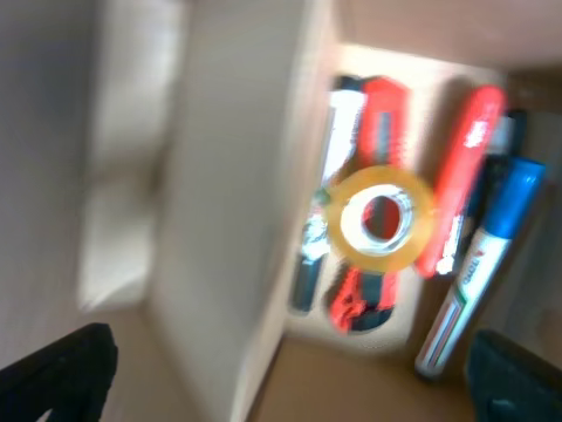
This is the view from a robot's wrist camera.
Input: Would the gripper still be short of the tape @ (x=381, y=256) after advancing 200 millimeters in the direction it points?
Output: no
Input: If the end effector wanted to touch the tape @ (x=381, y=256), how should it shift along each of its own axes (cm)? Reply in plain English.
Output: Using the gripper's own axes, the move from the fingertips to the tape @ (x=381, y=256) is 5 centimeters right, 4 centimeters down and 10 centimeters forward.
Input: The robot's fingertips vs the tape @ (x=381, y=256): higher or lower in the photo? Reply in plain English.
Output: The robot's fingertips are lower in the photo.
